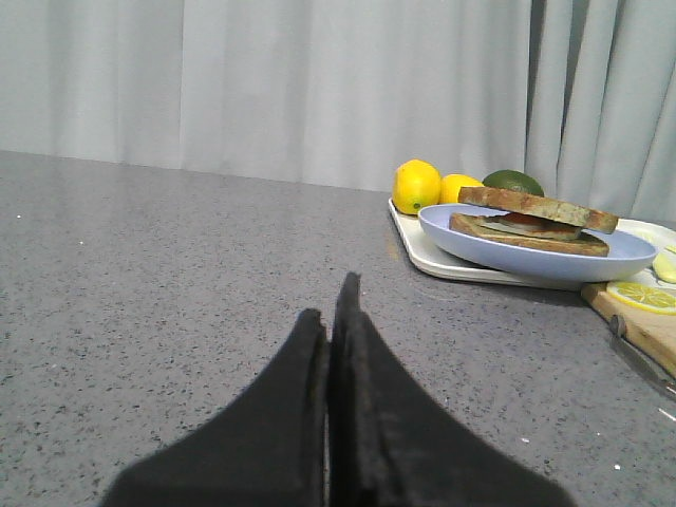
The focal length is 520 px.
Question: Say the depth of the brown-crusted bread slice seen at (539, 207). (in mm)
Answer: 485 mm

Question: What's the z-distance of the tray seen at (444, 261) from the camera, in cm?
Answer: 50 cm

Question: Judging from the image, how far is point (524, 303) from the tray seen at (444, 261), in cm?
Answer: 9 cm

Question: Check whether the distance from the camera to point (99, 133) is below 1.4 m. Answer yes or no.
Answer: yes

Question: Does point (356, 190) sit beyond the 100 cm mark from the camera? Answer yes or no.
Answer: no

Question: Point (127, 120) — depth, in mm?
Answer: 760 mm

